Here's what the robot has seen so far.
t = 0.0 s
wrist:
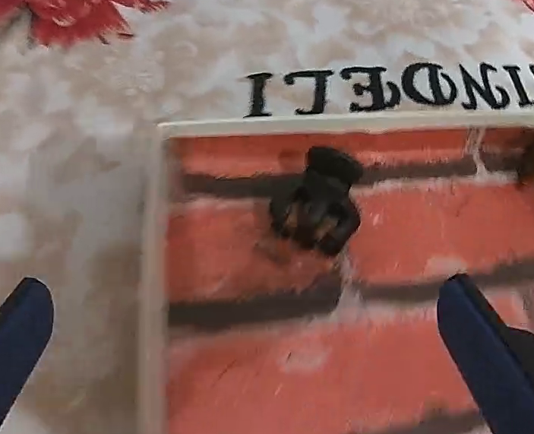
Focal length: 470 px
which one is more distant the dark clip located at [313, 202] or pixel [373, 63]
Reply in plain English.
That's pixel [373, 63].
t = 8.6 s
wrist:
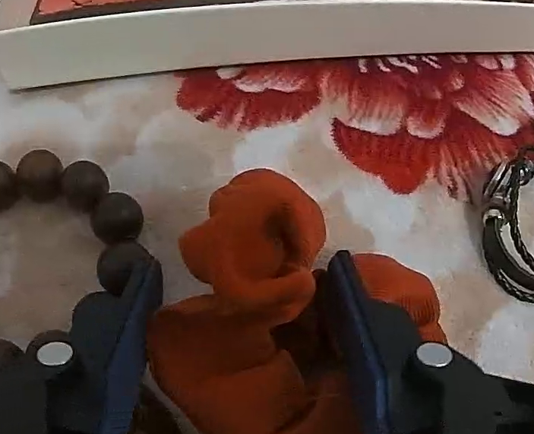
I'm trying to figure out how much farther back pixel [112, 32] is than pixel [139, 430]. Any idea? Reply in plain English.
Just about 5.1 centimetres.
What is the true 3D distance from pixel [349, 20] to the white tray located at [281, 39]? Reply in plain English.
3.2 centimetres
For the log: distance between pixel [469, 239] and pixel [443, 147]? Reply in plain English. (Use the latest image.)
That's roughly 4.5 centimetres.
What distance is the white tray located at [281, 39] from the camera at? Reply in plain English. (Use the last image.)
It's about 19.9 centimetres away.
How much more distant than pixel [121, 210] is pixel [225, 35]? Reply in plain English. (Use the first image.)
10.1 centimetres farther.
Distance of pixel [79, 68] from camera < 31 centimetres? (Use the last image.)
yes
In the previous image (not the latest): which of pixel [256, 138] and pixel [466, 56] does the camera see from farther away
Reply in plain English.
Pixel [466, 56] is farther.
